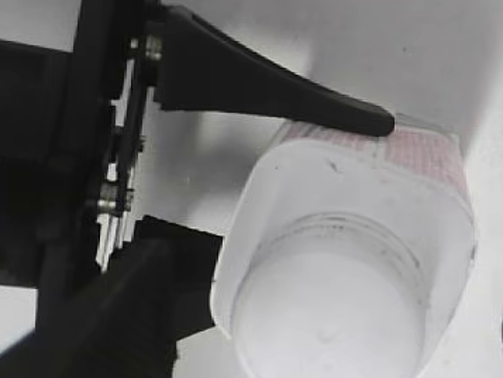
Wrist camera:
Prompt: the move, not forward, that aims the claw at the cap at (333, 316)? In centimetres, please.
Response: 0.2cm left and 1.2cm down.

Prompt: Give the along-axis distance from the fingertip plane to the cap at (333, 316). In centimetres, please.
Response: Approximately 0.8cm.

